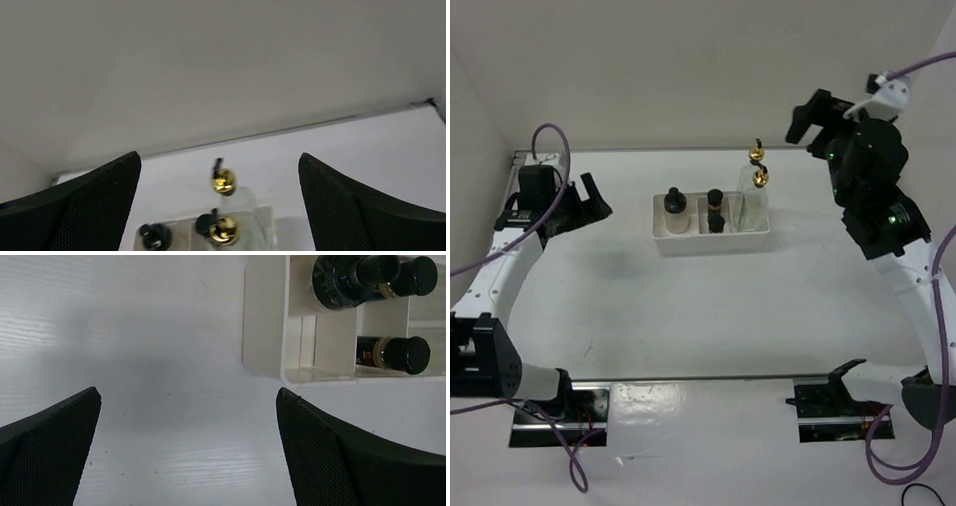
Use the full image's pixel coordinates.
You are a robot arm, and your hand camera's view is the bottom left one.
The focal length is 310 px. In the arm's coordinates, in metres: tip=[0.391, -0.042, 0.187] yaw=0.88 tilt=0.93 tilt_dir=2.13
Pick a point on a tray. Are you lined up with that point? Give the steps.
Tray: pixel (265, 316)
Where the gripper would land, going straight down: (125, 371)
Gap right in the picture ≈ 0.128 m
Gap up in the picture ≈ 0.057 m
Picture right, in the arm's axes = (cos(yaw), sin(yaw)) = (cos(0.88), sin(0.88)) = (0.637, 0.771)
Picture up, in the arm's axes = (-sin(yaw), cos(yaw)) = (-0.771, 0.637)
Move = gap right * picture right + gap up * picture up = 0.128 * (0.637, 0.771) + 0.057 * (-0.771, 0.637) = (0.038, 0.135) m
Goal = tip + move = (0.391, -0.042) + (0.038, 0.135) = (0.429, 0.093) m
Distance to move = sqrt(0.038^2 + 0.135^2) = 0.140 m
Lined up (within 0.02 m)? 0.140 >= 0.02, so no
